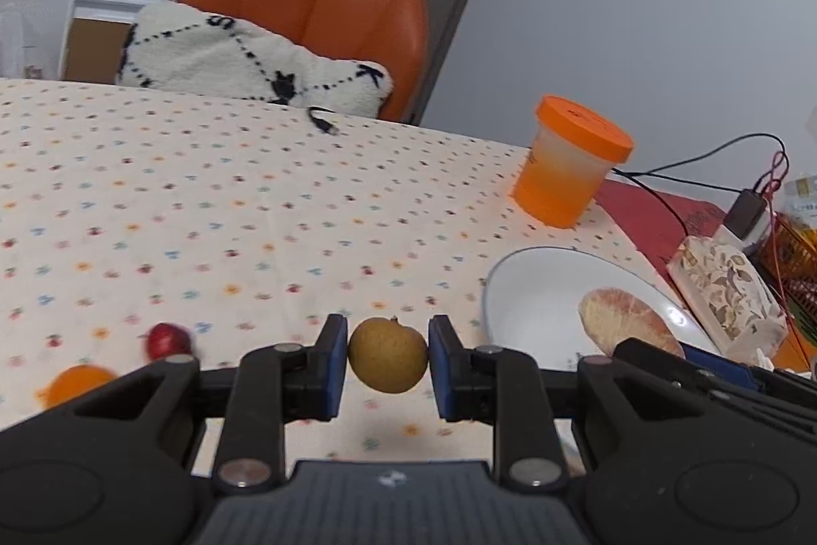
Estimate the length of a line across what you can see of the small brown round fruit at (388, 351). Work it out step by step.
Physical span ≈ 2.0 cm
Opposite edges: (369, 386), (403, 326)
Apparent span = √((403 − 369)² + (386 − 326)²) = 69 px
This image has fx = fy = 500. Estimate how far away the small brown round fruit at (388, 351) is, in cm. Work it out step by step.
Depth = focal length × physical span / apparent span = 500 × 2.0 / 69 = 14.5 cm
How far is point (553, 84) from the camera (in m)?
1.316
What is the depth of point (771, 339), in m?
0.363
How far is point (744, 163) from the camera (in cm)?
79.2
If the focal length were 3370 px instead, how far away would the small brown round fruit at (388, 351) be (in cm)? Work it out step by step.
Depth = focal length × physical span / apparent span = 3370 × 2.0 / 69 = 97.7 cm
